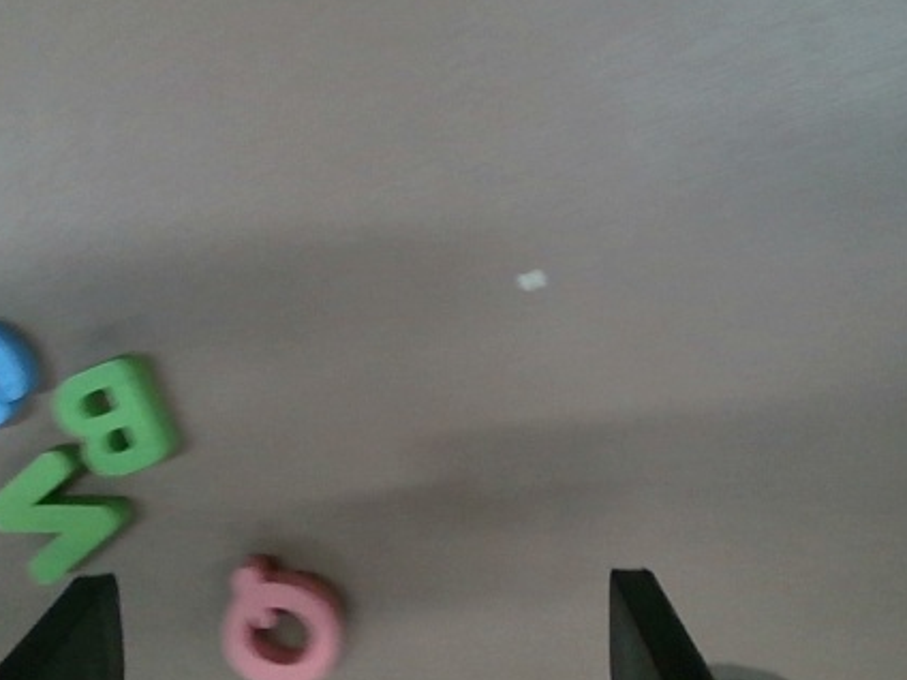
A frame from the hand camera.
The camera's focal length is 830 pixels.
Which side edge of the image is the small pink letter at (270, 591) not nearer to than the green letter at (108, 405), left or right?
left
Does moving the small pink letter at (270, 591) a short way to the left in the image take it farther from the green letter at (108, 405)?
no
